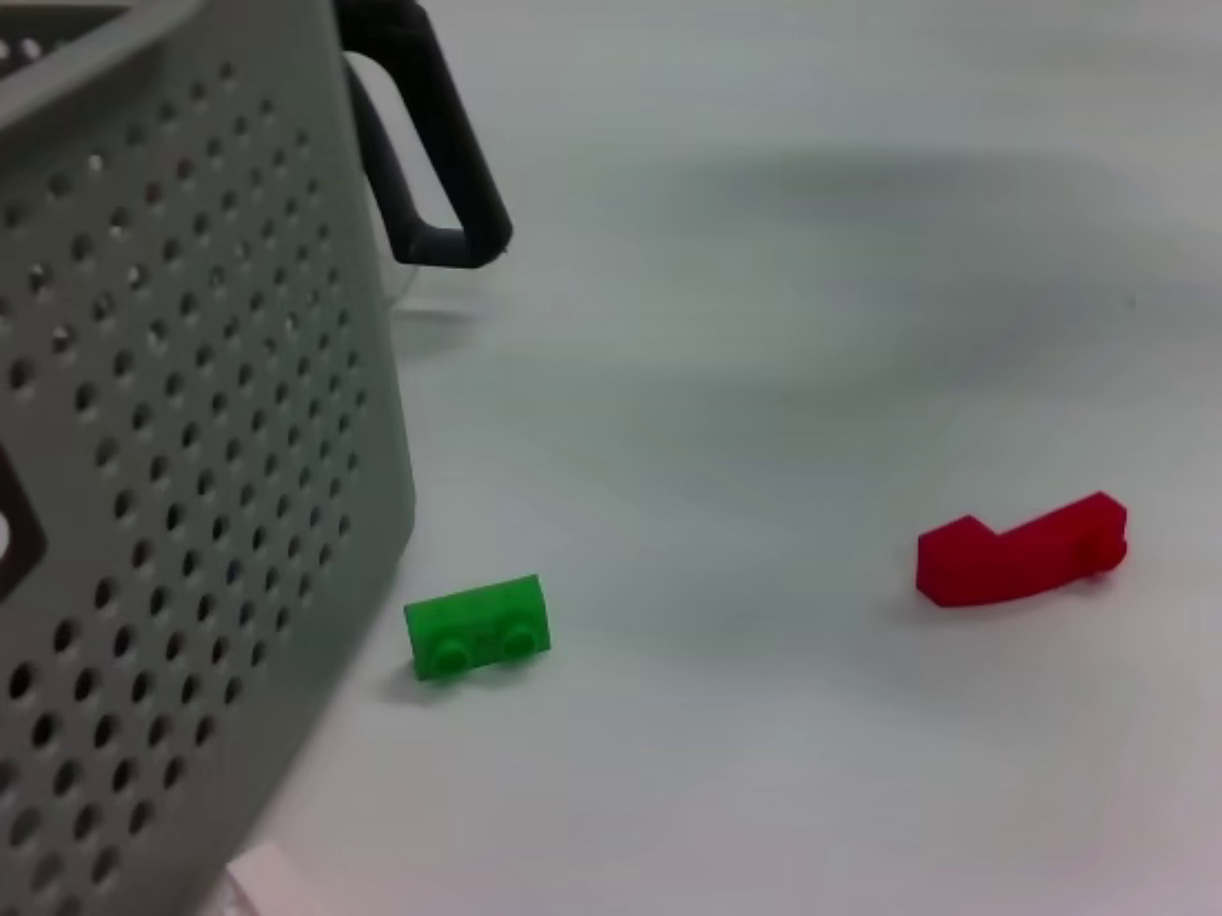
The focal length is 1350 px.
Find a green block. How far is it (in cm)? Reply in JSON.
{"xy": [469, 628], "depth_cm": 30.5}
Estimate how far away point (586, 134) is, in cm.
59.4
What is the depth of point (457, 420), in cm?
40.4
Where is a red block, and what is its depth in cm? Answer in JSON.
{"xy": [972, 566], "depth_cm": 31.0}
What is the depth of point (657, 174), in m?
0.550
